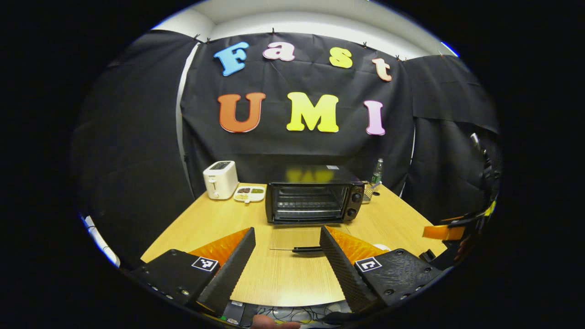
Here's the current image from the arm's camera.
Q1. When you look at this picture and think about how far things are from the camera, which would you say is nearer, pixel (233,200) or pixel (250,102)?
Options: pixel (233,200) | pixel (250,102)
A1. pixel (233,200)

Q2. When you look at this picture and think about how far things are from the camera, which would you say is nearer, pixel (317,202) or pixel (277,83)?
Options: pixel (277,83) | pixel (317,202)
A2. pixel (317,202)

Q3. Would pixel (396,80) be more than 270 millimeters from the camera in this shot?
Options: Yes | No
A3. Yes

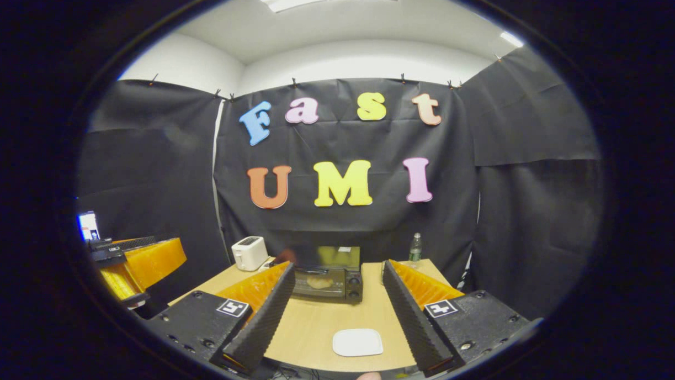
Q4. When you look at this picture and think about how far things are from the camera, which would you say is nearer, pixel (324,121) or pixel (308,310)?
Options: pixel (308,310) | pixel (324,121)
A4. pixel (308,310)

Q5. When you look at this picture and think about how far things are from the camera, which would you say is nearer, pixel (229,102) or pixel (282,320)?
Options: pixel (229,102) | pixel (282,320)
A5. pixel (282,320)

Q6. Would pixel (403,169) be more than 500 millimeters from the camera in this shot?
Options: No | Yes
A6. Yes

